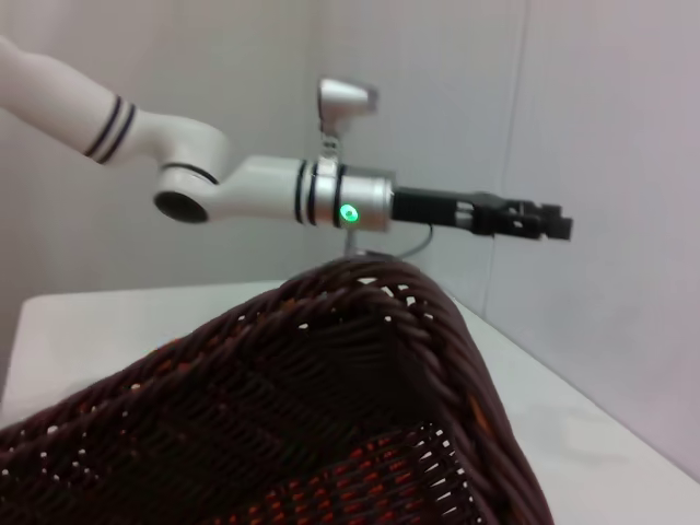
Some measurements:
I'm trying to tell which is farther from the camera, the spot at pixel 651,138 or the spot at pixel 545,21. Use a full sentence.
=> Given the spot at pixel 651,138 and the spot at pixel 545,21, the farther one from the lens is the spot at pixel 545,21.
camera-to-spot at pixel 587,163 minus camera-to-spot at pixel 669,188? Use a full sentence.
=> The difference in camera distance, the spot at pixel 587,163 minus the spot at pixel 669,188, is 9.5 cm.
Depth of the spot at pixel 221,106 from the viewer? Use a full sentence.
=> The spot at pixel 221,106 has a depth from the camera of 130.8 cm.
